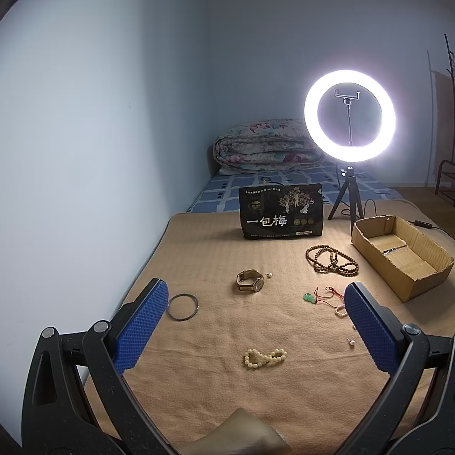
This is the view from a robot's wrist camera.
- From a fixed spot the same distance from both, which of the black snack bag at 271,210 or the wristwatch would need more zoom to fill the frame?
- the wristwatch
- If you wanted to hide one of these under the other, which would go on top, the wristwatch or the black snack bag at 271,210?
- the black snack bag
